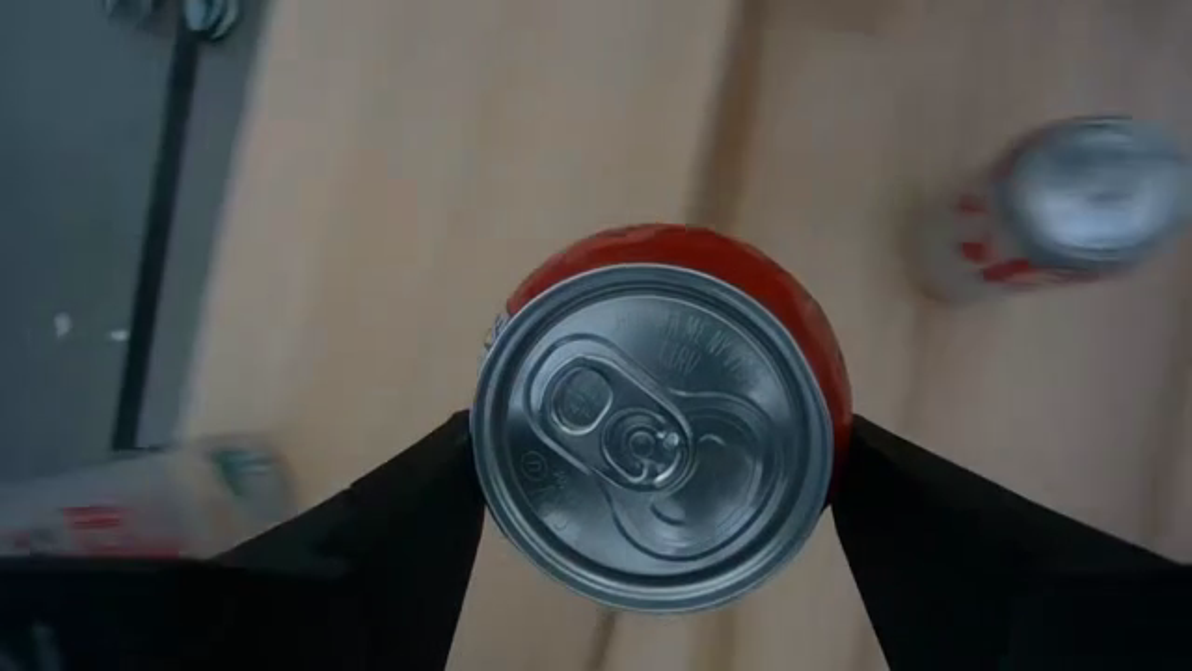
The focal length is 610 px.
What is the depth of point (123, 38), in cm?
134.9
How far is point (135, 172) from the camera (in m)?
1.335
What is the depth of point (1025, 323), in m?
0.327
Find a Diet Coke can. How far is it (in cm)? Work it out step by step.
Pixel: (663, 407)
Opposite edges: (590, 595), (729, 239)
Apparent span = √((729 − 590)² + (595 − 239)²) = 382 px
True span ≈ 5.9 cm
Depth = focal length × true span ÷ apparent span = 610 × 5.9 ÷ 382 = 9.4 cm
